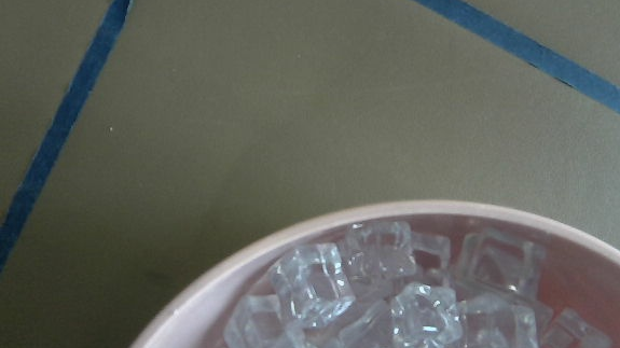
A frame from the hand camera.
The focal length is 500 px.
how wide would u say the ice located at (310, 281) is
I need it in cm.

2.5

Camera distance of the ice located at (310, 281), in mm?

176

